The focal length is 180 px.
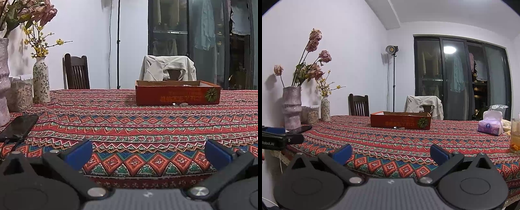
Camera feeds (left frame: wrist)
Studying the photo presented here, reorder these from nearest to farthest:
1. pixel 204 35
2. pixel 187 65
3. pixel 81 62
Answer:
pixel 81 62 < pixel 187 65 < pixel 204 35

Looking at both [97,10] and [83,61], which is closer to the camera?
[83,61]

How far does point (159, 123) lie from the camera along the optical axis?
43.2 cm

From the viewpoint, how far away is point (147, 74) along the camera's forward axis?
158.8 cm

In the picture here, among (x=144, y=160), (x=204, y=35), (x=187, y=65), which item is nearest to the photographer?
(x=144, y=160)

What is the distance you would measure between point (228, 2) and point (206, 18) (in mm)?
555

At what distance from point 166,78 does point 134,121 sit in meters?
1.223

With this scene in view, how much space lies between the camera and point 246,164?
0.237 ft

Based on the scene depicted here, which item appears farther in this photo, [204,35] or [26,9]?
[204,35]

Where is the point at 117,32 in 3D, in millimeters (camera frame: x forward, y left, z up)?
(2028, 156, 878)

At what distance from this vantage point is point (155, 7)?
7.276 feet

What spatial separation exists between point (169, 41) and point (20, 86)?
2210 mm

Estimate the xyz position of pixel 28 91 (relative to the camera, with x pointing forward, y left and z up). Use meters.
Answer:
(0.577, 0.374, 0.046)

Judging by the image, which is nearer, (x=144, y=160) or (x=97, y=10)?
(x=144, y=160)

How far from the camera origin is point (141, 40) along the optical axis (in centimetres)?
211.6

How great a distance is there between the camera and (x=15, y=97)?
0.521m

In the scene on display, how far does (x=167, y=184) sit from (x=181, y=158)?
49 millimetres

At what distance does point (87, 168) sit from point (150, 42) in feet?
7.151

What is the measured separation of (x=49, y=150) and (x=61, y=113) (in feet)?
0.815

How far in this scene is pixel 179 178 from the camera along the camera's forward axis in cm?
23.5

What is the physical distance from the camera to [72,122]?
1.464 feet

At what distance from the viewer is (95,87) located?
5.817 ft

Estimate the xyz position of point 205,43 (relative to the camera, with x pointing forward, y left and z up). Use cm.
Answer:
(252.8, -121.3, 99.3)
